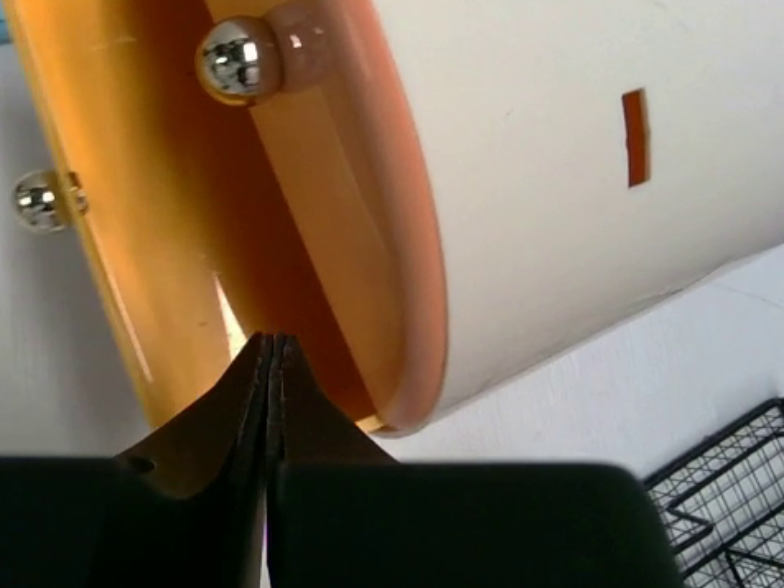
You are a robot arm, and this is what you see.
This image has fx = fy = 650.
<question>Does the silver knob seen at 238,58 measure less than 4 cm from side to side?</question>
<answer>yes</answer>
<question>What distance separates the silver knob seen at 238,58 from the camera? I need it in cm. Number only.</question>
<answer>16.1</answer>
